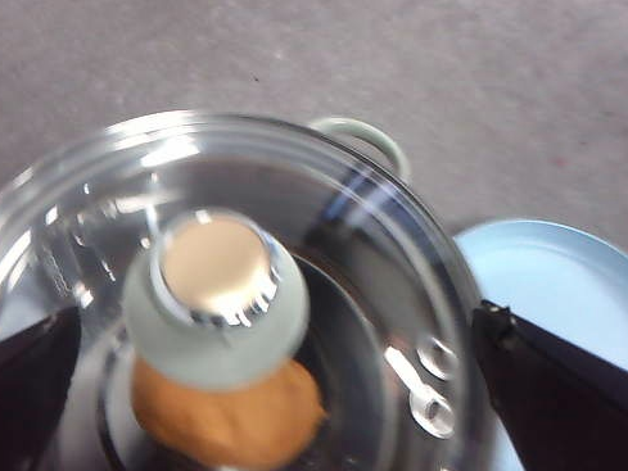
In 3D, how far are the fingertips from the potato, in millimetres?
153 millimetres
